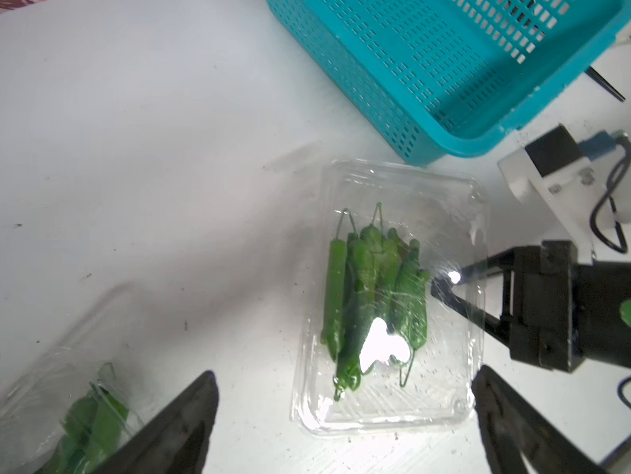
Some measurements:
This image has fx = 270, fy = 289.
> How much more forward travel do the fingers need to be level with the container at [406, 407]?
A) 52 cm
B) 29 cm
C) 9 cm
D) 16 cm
C
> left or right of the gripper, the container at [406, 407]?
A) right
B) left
A
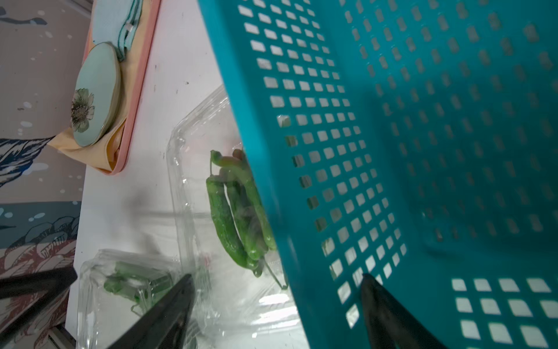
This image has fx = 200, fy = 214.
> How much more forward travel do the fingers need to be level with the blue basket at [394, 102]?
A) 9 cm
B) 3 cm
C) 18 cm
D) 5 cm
A
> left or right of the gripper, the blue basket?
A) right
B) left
A
